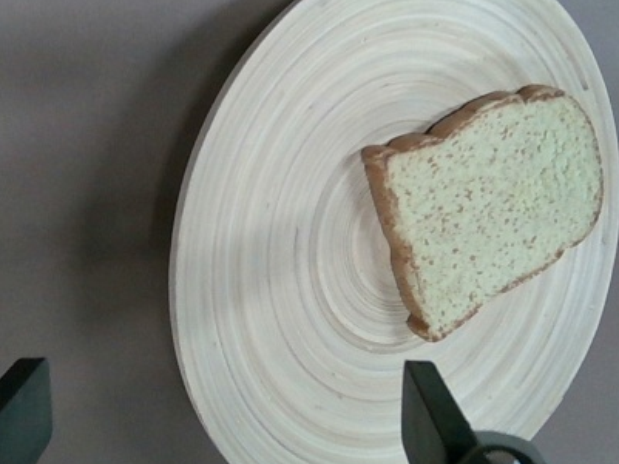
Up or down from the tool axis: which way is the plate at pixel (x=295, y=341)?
Down.
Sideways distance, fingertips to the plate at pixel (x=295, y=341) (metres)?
Right 0.026 m.
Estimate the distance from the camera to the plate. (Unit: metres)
0.301 m.
